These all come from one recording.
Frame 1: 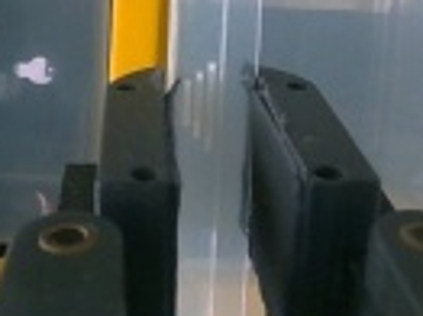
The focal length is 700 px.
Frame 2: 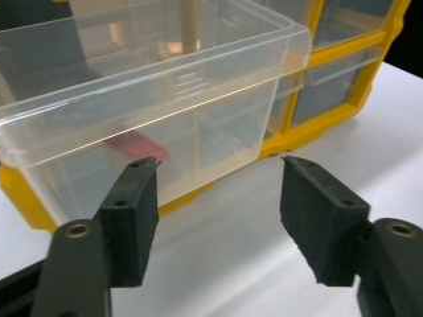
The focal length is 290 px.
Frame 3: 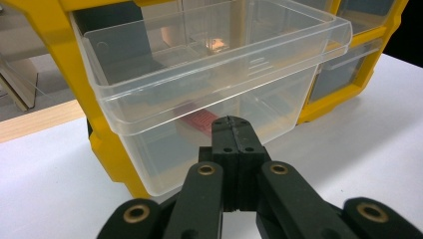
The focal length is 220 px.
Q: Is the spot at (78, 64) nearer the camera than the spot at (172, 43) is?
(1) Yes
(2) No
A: 1
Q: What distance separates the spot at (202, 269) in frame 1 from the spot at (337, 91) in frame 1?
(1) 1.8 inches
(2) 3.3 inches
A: 2
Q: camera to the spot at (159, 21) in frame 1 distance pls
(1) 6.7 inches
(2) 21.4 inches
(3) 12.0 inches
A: 1
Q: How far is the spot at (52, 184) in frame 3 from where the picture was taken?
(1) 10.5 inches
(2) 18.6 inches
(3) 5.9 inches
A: 1
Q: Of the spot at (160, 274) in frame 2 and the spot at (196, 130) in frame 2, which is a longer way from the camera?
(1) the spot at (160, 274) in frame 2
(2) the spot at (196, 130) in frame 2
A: 1
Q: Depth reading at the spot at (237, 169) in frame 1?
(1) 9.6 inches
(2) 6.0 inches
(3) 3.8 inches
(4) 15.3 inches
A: 3
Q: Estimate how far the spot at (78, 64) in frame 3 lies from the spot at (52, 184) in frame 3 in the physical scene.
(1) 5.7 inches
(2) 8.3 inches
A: 2
